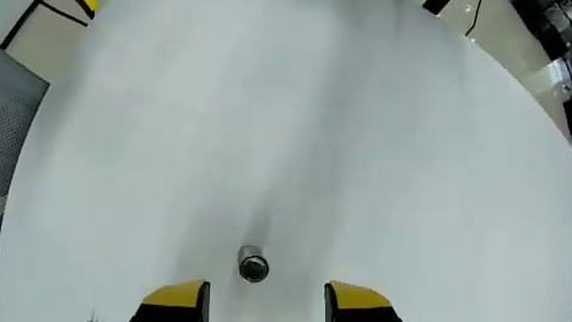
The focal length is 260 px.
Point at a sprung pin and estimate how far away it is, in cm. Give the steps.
Location: (253, 267)
Opposite edges: (238, 272), (263, 256)
Size in pixels = √((263 − 238)² + (272 − 256)²) = 30 px
Actual size ≈ 1.5 cm
Distance = focal length × actual size / size in pixels = 260 × 1.5 / 30 = 13.0 cm
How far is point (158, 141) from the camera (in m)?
0.191
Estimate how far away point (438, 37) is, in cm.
25.6
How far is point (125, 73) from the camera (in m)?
0.200
